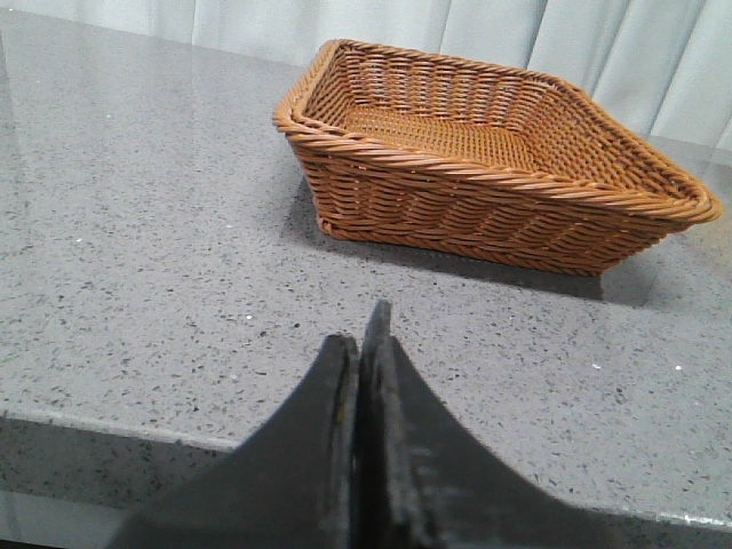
Length of the straight line joining the brown wicker basket at 492,195 and the spot at pixel 287,193? Round it.
Answer:
Looks like 15cm.
Is the brown wicker basket at 492,195 less than 13cm from the camera? Reply YES or NO.
Answer:
NO
Which object has the greater depth, the spot at pixel 174,350 or the spot at pixel 507,262?
Answer:
The spot at pixel 507,262 is farther.
how far away is the spot at pixel 711,153 from the spot at pixel 96,501
Round it.
Answer:
79cm
Is the spot at pixel 287,193 less than 70cm out from the lens? Reply YES or NO.
Answer:
YES
How far into the scene is the spot at pixel 711,153, counting from the camera? Round it.
Answer:
That's 73cm.
Could you check which is nearer to the camera, the spot at pixel 96,501 or the spot at pixel 631,341?
Answer:
The spot at pixel 96,501 is closer.
How far away does the spot at pixel 74,207 sit from the point where this was shot? Round it.
Answer:
Approximately 30cm.
